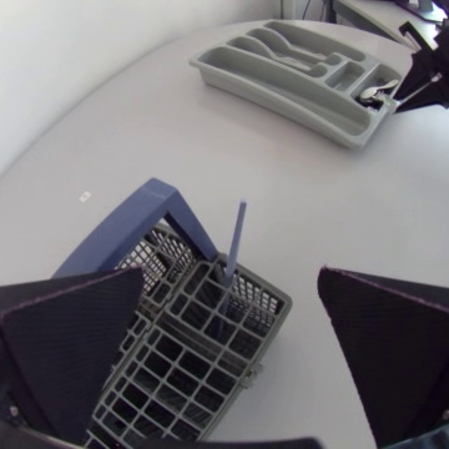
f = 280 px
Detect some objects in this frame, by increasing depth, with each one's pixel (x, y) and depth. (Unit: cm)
- gray dishwasher cutlery basket: [192, 342]; 17.0 cm
- gray cutlery tray: [308, 77]; 44.2 cm

